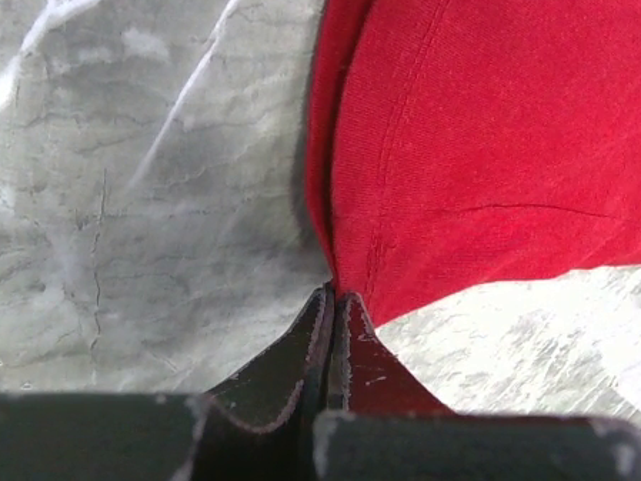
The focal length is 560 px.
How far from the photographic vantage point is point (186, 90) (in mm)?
122

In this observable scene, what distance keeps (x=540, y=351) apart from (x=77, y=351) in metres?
0.214

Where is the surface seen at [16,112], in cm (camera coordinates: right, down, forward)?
(-5.7, -2.4, 10.9)

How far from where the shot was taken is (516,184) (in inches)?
7.33

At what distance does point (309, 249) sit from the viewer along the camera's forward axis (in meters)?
0.162

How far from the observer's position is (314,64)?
133 mm

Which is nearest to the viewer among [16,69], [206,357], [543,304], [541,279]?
[16,69]

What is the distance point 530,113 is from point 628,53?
0.151ft

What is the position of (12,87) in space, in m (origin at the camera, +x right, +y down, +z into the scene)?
(-0.057, -0.028, 0.106)

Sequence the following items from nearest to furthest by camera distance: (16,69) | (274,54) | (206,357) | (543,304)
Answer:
(16,69) < (274,54) < (206,357) < (543,304)

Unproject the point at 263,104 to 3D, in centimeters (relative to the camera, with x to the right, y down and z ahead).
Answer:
(-1.3, -3.2, 13.2)

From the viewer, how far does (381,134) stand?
15.0cm

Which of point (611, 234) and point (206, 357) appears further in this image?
point (611, 234)

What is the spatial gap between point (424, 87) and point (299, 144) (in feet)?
0.126

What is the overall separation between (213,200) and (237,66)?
3.3 cm

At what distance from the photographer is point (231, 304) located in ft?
0.521

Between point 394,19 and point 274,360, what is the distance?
8.9cm

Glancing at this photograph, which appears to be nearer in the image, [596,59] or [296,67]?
[296,67]

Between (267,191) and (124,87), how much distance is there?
44 millimetres

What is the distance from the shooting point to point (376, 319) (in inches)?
7.26

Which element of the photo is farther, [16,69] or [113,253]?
[113,253]

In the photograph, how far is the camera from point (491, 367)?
0.254 m

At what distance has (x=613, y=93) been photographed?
18.7 centimetres
